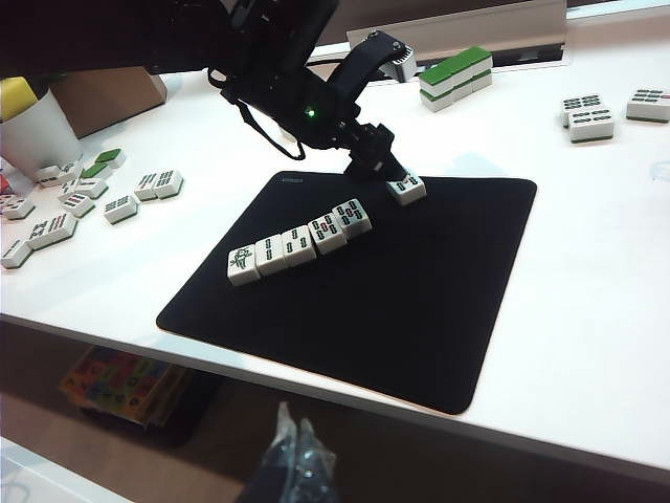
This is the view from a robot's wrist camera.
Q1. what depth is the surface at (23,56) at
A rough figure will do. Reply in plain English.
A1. Around 0.33 m.

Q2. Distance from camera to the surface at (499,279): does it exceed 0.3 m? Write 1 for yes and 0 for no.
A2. 1

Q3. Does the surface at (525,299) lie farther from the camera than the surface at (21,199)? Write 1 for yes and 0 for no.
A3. 0

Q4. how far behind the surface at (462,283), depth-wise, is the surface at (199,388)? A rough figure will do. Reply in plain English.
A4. Around 0.98 m, I think.

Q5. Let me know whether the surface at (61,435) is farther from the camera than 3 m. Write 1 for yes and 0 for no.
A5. 0

